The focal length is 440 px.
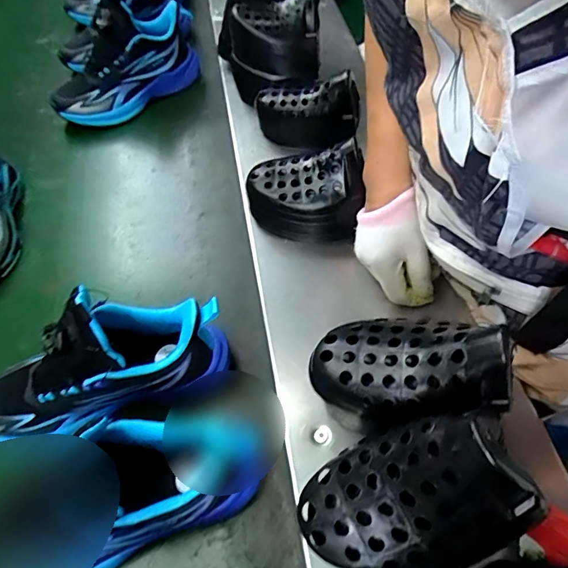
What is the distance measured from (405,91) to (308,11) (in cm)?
39.3

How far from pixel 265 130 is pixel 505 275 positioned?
407mm

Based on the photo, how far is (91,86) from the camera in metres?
0.702

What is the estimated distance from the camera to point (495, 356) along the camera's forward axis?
242 mm

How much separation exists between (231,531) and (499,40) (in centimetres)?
41.0

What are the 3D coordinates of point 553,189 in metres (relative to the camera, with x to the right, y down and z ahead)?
(0.131, -0.046, 0.210)

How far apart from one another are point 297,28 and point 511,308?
1.540ft

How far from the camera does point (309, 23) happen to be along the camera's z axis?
1.964 feet

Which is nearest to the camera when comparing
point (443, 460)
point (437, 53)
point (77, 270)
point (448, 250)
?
point (443, 460)

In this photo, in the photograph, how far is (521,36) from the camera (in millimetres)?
188

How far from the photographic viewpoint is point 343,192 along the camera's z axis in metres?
0.491

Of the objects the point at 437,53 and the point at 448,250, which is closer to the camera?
the point at 437,53

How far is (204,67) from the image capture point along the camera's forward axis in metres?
0.780

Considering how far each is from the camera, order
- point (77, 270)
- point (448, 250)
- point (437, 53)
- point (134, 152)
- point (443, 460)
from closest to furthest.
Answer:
point (443, 460) < point (437, 53) < point (448, 250) < point (77, 270) < point (134, 152)

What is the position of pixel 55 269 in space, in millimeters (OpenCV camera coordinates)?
(-302, -19, 586)

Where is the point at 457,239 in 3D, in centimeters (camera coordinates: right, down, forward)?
(15.6, -4.0, 39.1)

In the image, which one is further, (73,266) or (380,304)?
(73,266)

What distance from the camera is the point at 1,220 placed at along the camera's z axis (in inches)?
22.89

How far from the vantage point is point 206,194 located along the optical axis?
2.019ft

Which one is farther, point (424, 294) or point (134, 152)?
point (134, 152)

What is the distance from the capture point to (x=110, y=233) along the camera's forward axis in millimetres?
600

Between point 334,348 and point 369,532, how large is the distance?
0.111m

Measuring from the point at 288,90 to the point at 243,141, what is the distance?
10.2cm
